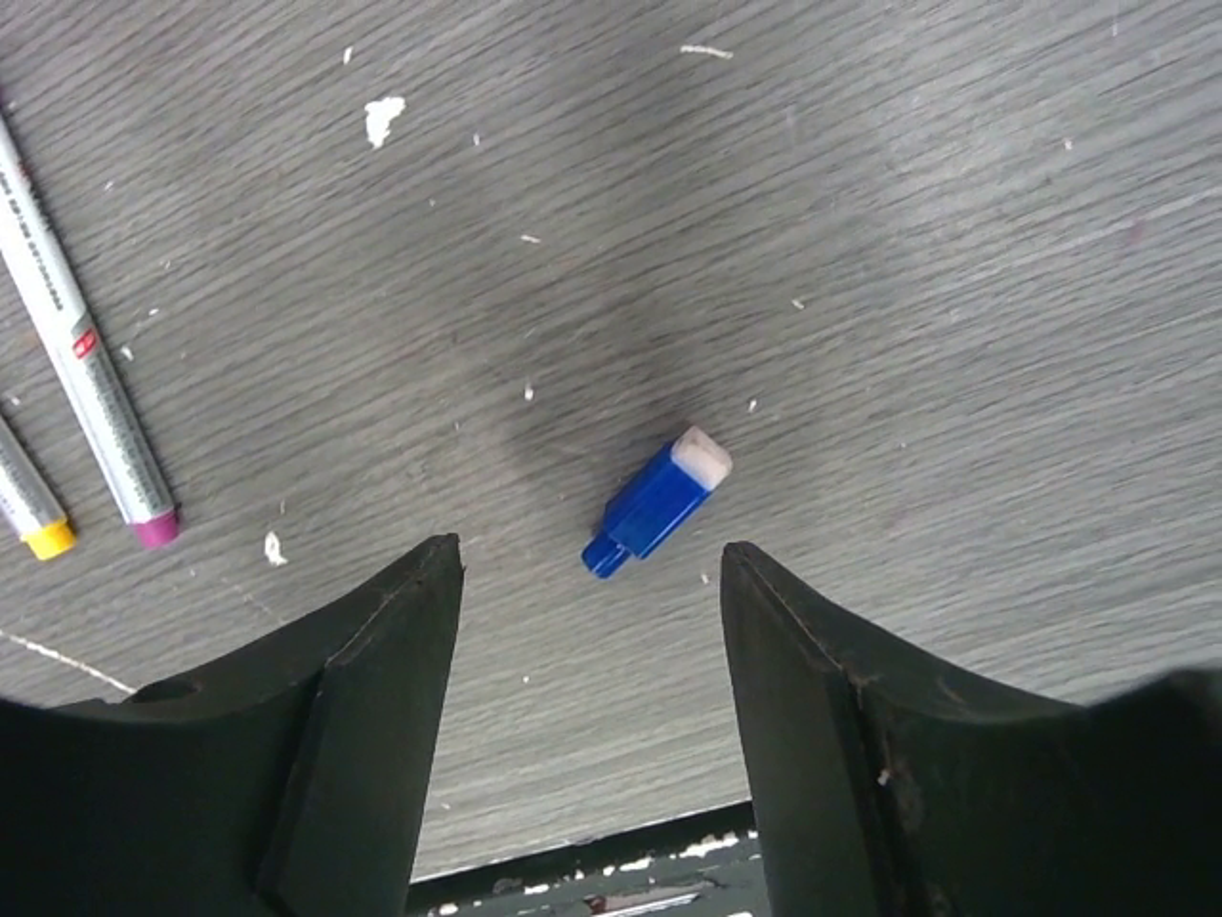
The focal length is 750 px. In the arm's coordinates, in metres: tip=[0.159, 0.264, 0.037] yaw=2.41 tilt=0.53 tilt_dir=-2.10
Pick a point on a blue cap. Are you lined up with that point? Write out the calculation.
Blue cap: pixel (684, 472)
Spot straight below the gripper: (602, 515)
Gap right in the image ≈ 0.018 m
Gap up in the image ≈ 0.012 m
Image right, in the arm's axes = (cos(yaw), sin(yaw)) = (cos(2.41), sin(2.41)) = (-0.744, 0.668)
Image up, in the arm's axes = (-sin(yaw), cos(yaw)) = (-0.668, -0.744)
Move = gap right · image right + gap up · image up = 0.018 · (-0.744, 0.668) + 0.012 · (-0.668, -0.744) = (-0.021, 0.003) m
New position = tip + move = (0.159, 0.264) + (-0.021, 0.003) = (0.138, 0.267) m
Length of the move = √((-0.021)² + 0.003²) = 0.021 m
Lined up (within 0.02 m)? 0.021 ≥ 0.02, so no
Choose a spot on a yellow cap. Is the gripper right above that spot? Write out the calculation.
Yellow cap: pixel (48, 543)
Spot straight below the gripper: (602, 515)
Gap right in the image ≈ -0.139 m
Gap up in the image ≈ -0.013 m
Image right, in the arm's axes = (cos(yaw), sin(yaw)) = (cos(2.41), sin(2.41)) = (-0.744, 0.668)
Image up, in the arm's axes = (-sin(yaw), cos(yaw)) = (-0.668, -0.744)
Move = gap right · image right + gap up · image up = -0.139 · (-0.744, 0.668) + (-0.013) · (-0.668, -0.744) = (0.112, -0.083) m
New position = tip + move = (0.159, 0.264) + (0.112, -0.083) = (0.271, 0.181) m
Length of the move = √(0.112² + (-0.083)²) = 0.139 m
Lined up (within 0.02 m)? 0.139 ≥ 0.02, so no
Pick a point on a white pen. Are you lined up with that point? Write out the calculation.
White pen: pixel (31, 249)
Spot straight below the gripper: (602, 515)
Gap right in the image ≈ -0.121 m
Gap up in the image ≈ 0.058 m
Image right, in the arm's axes = (cos(yaw), sin(yaw)) = (cos(2.41), sin(2.41)) = (-0.744, 0.668)
Image up, in the arm's axes = (-sin(yaw), cos(yaw)) = (-0.668, -0.744)
Move = gap right · image right + gap up · image up = -0.121 · (-0.744, 0.668) + 0.058 · (-0.668, -0.744) = (0.051, -0.124) m
New position = tip + move = (0.159, 0.264) + (0.051, -0.124) = (0.210, 0.140) m
Length of the move = √(0.051² + (-0.124)²) = 0.134 m
Lined up (within 0.02 m)? 0.134 ≥ 0.02, so no
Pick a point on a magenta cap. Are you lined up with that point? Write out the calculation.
Magenta cap: pixel (155, 533)
Spot straight below the gripper: (602, 515)
Gap right in the image ≈ -0.108 m
Gap up in the image ≈ -0.008 m
Image right, in the arm's axes = (cos(yaw), sin(yaw)) = (cos(2.41), sin(2.41)) = (-0.744, 0.668)
Image up, in the arm's axes = (-sin(yaw), cos(yaw)) = (-0.668, -0.744)
Move = gap right · image right + gap up · image up = -0.108 · (-0.744, 0.668) + (-0.008) · (-0.668, -0.744) = (0.086, -0.066) m
New position = tip + move = (0.159, 0.264) + (0.086, -0.066) = (0.245, 0.198) m
Length of the move = √(0.086² + (-0.066)²) = 0.108 m
Lined up (within 0.02 m)? 0.108 ≥ 0.02, so no
